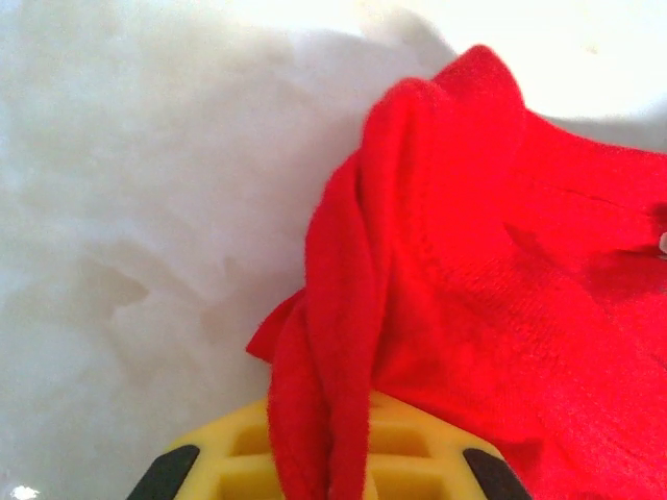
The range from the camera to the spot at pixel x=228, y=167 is 3.4 in.
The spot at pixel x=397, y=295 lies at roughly 3.6 in from the camera.
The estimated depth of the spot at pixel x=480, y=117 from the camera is 3.7 in.
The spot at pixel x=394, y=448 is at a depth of 2.9 in.
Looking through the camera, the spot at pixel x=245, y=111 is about 3.5 in away.
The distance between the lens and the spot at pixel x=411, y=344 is 3.7 in.
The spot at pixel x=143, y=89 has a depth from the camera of 3.2 in.
